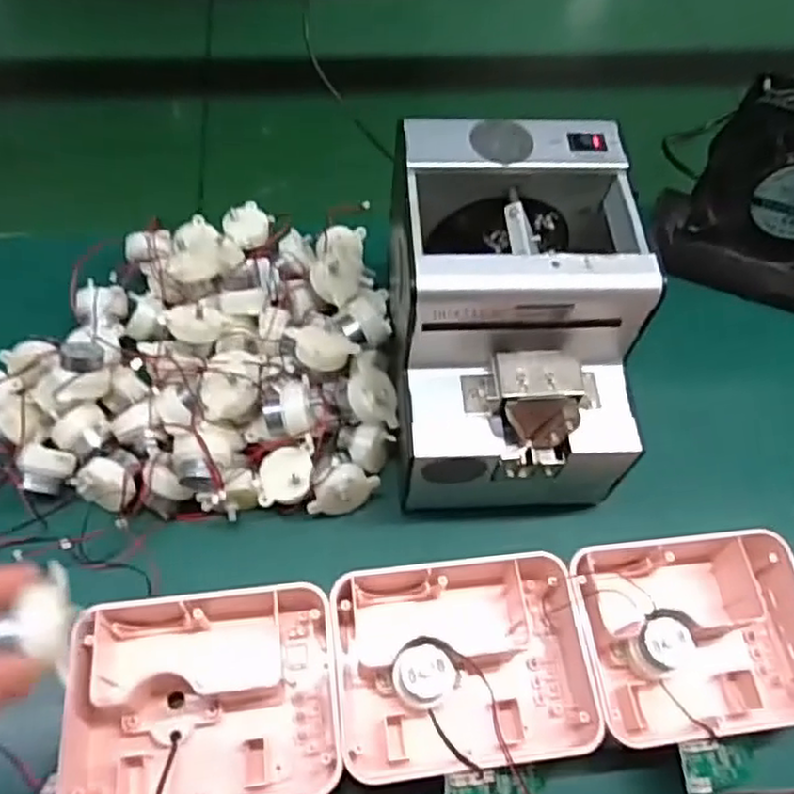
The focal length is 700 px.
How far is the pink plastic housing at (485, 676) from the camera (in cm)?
36.9
